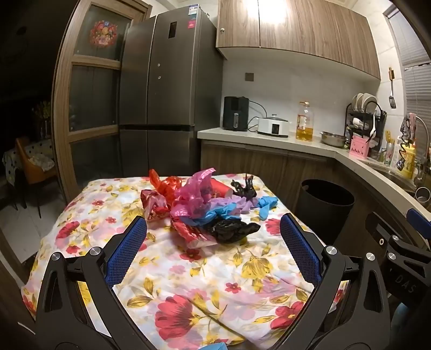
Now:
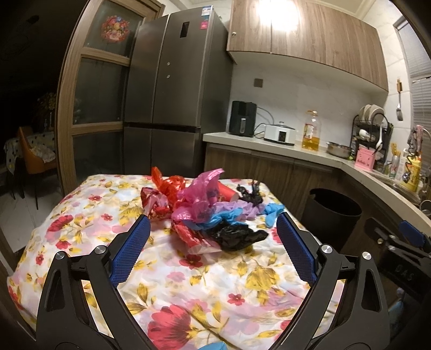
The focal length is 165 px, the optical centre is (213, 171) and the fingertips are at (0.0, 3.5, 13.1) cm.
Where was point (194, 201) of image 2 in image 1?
[190, 198]
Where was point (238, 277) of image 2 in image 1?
[235, 268]
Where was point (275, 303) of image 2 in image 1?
[270, 290]
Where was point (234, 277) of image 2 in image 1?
[230, 268]
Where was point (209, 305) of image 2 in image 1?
[209, 294]
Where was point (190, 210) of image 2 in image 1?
[186, 207]
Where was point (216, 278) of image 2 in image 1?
[214, 269]
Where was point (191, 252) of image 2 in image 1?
[190, 246]
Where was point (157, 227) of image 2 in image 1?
[158, 226]
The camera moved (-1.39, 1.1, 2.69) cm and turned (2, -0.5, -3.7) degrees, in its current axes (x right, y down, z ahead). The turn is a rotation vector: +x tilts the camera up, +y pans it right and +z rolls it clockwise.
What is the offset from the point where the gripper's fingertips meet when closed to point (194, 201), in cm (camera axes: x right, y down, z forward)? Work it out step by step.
In image 1: (190, 198)
Lens distortion: small
Corrected for the turn = (190, 198) rotated by (-2, 0.5, 3.7) degrees = (189, 202)
Parallax in x = 189 - 194 = -5 px, too small to triangulate
Depth ≈ 28.5 cm
Right of the camera = (x - centre x) · depth / focal length = (194 - 213) · 28.5 / 165 = -3.3 cm
Down from the camera = (y - centre y) · depth / focal length = (201 - 171) · 28.5 / 165 = 5.2 cm
Offset = (right, down, depth) - fingertips = (-3.3, 5.2, 28.5) - (0.0, 3.5, 13.1) = (-3.3, 1.7, 15.4) cm
Between the fingers? no
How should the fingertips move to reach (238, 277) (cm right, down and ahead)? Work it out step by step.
In image 1: (235, 268)
Lens distortion: too large to triangulate
Depth ≈ 25.8 cm
Right of the camera ≈ 4.7 cm
Down from the camera ≈ 19.9 cm
Offset = (right, down, depth) - fingertips = (4.7, 19.9, 25.8) - (0.0, 3.5, 13.1) = (4.7, 16.4, 12.7) cm
Between the fingers? no
